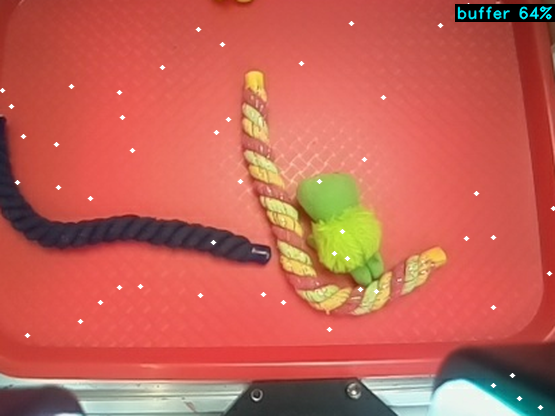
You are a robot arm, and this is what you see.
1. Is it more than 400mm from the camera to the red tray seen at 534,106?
Nope
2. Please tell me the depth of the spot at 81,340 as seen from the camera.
Roughly 273mm
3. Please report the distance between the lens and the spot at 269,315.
Roughly 277mm
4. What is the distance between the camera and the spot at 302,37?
Roughly 310mm
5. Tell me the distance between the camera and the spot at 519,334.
Roughly 279mm
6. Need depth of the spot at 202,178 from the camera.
Roughly 291mm
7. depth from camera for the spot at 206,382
Roughly 268mm
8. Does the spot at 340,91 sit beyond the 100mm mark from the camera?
Yep
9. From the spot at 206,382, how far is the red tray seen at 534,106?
Roughly 283mm
